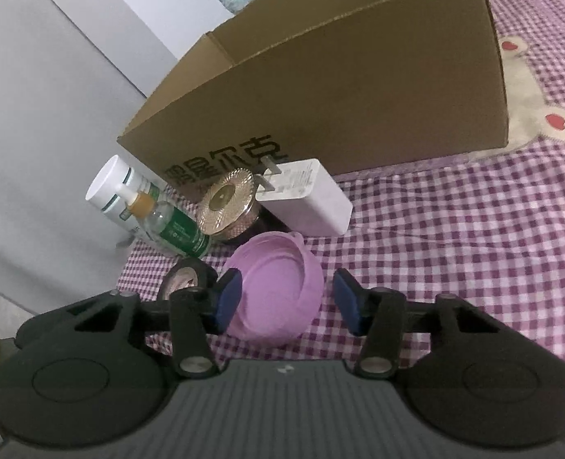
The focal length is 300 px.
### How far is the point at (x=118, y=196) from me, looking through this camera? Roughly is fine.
24 cm.

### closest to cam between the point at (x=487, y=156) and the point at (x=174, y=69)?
The point at (x=487, y=156).

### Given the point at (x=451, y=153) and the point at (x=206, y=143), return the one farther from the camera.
The point at (x=206, y=143).

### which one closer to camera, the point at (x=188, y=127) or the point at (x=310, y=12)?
The point at (x=188, y=127).

